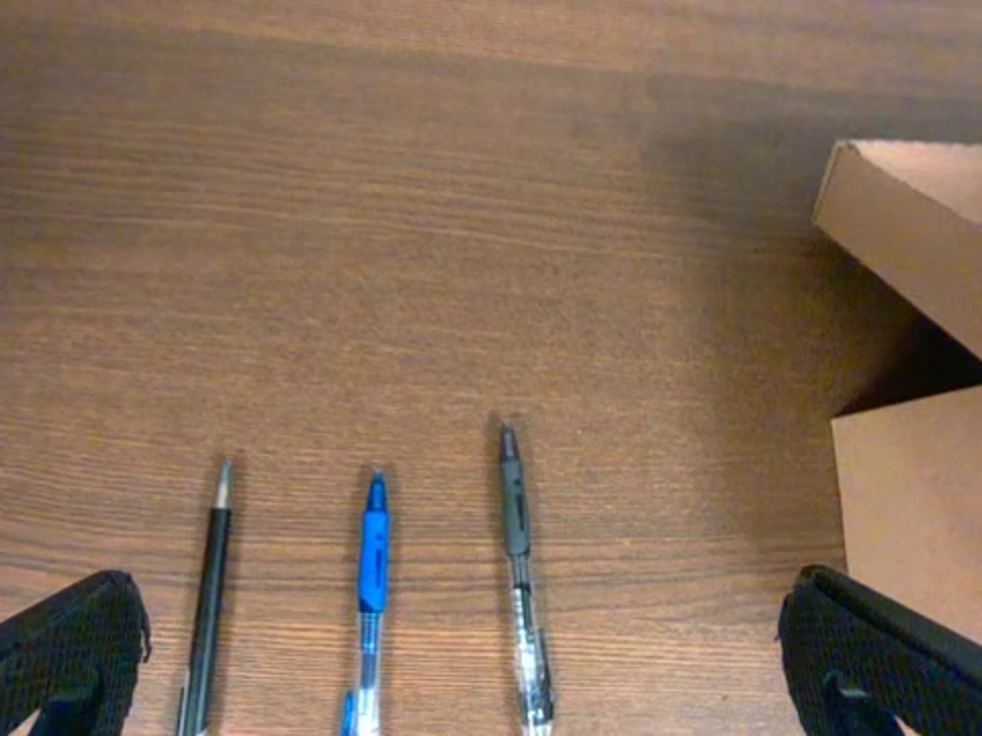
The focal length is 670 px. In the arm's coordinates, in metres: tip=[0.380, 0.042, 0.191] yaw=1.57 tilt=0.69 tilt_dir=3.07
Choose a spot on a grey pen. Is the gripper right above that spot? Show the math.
Grey pen: pixel (537, 694)
Where the gripper would land: (440, 554)
Gap right in the picture ≈ 0.041 m
Gap up in the picture ≈ -0.056 m
Picture right, in the arm's axes = (cos(yaw), sin(yaw)) = (cos(1.57), sin(1.57)) = (0.001, 1.000)
Picture up, in the arm's axes = (-sin(yaw), cos(yaw)) = (-1.000, 0.001)
Move = gap right × picture right + gap up × picture up = 0.041 × (0.001, 1.000) + (-0.056) × (-1.000, 0.001) = (0.056, 0.041) m
Target = tip + move = (0.380, 0.042) + (0.056, 0.041) = (0.436, 0.083) m
Distance to move = √(0.056² + 0.041²) = 0.069 m
Lined up (within 0.02 m)? 0.069 ≥ 0.02, so no
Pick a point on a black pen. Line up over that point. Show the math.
Black pen: pixel (195, 698)
Where the gripper would land: (440, 554)
Gap right in the picture ≈ -0.097 m
Gap up in the picture ≈ -0.057 m
Picture right, in the arm's axes = (cos(yaw), sin(yaw)) = (cos(1.57), sin(1.57)) = (0.001, 1.000)
Picture up, in the arm's axes = (-sin(yaw), cos(yaw)) = (-1.000, 0.001)
Move = gap right × picture right + gap up × picture up = -0.097 × (0.001, 1.000) + (-0.057) × (-1.000, 0.001) = (0.057, -0.097) m
Target = tip + move = (0.380, 0.042) + (0.057, -0.097) = (0.437, -0.055) m
Distance to move = √(0.057² + (-0.097)²) = 0.113 m
Lined up before the move (within 0.02 m)? 0.113 ≥ 0.02, so no
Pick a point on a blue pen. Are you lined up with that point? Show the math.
Blue pen: pixel (373, 563)
Where the gripper would land: (440, 554)
Gap right in the picture ≈ -0.028 m
Gap up in the picture ≈ -0.004 m
Picture right, in the arm's axes = (cos(yaw), sin(yaw)) = (cos(1.57), sin(1.57)) = (0.001, 1.000)
Picture up, in the arm's axes = (-sin(yaw), cos(yaw)) = (-1.000, 0.001)
Move = gap right × picture right + gap up × picture up = -0.028 × (0.001, 1.000) + (-0.004) × (-1.000, 0.001) = (0.004, -0.028) m
Target = tip + move = (0.380, 0.042) + (0.004, -0.028) = (0.384, 0.014) m
Distance to move = √(0.004² + (-0.028)²) = 0.028 m
Lined up (within 0.02 m)? 0.028 ≥ 0.02, so no
